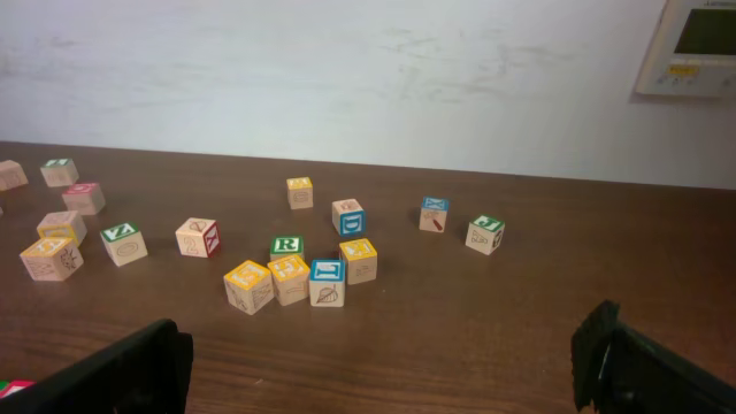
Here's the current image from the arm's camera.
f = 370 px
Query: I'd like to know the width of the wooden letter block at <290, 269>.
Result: 3.1 cm
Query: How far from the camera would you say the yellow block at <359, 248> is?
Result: 36.9 cm
